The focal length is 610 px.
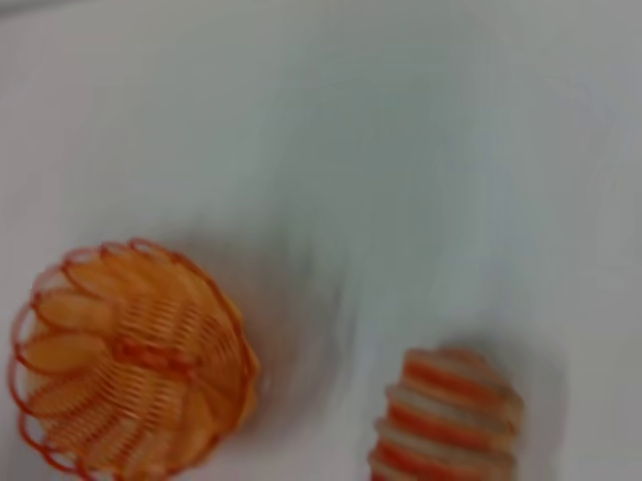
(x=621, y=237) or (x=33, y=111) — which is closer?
(x=621, y=237)

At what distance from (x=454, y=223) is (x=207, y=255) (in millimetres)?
164

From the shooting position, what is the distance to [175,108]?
436mm

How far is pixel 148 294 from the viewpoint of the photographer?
14.95 inches

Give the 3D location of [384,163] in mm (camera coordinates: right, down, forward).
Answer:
(32, -44, 338)

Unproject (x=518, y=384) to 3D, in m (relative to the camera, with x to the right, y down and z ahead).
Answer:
(0.086, 0.065, 0.277)

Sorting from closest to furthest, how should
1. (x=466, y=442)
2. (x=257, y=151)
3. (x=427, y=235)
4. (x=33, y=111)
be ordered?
(x=466, y=442)
(x=427, y=235)
(x=257, y=151)
(x=33, y=111)

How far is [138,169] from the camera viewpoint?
44.0 centimetres

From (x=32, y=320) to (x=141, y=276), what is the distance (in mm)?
135

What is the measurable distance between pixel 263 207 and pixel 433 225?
113 millimetres

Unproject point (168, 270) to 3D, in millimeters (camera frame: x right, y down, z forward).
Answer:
(-96, 17, 365)

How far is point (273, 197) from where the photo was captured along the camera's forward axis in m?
0.373

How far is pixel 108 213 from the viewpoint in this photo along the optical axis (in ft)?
1.458

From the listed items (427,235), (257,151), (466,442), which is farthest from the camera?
(257,151)

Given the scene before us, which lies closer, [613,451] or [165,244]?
[613,451]

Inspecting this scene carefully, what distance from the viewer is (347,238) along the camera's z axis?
33.9 centimetres

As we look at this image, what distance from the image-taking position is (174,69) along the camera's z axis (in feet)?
1.463

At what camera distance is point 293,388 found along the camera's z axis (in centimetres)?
33.5

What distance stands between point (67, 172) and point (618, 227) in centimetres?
39.6

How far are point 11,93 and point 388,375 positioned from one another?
446 mm

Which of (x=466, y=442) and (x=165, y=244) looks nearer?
(x=466, y=442)

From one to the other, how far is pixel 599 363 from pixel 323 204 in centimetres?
16.6

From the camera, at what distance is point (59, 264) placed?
454 mm
